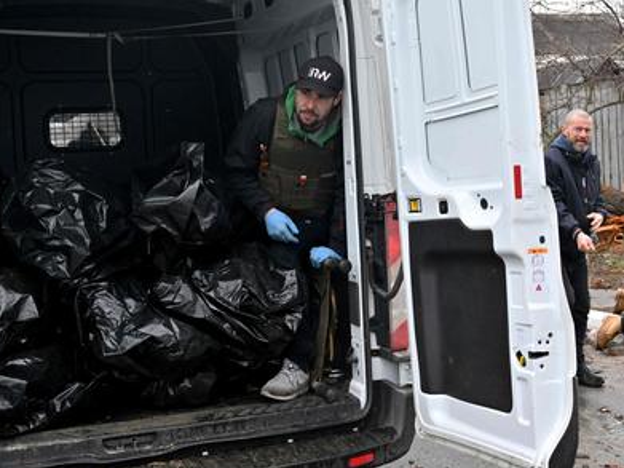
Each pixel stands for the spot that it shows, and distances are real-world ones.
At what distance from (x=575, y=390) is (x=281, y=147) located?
6.10ft

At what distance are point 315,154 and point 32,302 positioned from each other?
1408 mm

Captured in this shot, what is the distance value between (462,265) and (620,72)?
1168cm

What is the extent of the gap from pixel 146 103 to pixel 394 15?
108 inches

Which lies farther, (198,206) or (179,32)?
(179,32)

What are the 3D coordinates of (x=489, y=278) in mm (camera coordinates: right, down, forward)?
(628, 159, 3210)

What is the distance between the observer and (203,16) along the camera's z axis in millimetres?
5515

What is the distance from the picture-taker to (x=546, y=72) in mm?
16621

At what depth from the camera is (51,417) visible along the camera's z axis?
381cm

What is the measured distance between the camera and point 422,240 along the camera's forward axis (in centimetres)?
350

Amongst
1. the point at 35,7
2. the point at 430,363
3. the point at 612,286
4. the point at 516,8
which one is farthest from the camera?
the point at 612,286

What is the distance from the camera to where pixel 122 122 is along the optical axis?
5.82 meters

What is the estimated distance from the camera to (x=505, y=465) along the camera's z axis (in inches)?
127

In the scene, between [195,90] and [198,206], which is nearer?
[198,206]

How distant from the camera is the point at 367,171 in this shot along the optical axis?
3729 mm

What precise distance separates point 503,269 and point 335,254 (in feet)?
3.63

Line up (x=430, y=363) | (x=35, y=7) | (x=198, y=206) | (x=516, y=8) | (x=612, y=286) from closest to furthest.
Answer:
1. (x=516, y=8)
2. (x=430, y=363)
3. (x=198, y=206)
4. (x=35, y=7)
5. (x=612, y=286)

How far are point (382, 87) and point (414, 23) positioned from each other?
312 mm

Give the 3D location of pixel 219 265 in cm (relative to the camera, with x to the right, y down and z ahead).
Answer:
(-42, 14, 416)

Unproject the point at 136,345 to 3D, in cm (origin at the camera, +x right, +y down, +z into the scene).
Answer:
(-73, 47, 385)

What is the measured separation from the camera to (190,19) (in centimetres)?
554

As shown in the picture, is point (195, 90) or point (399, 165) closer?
point (399, 165)

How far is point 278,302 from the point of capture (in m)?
4.08
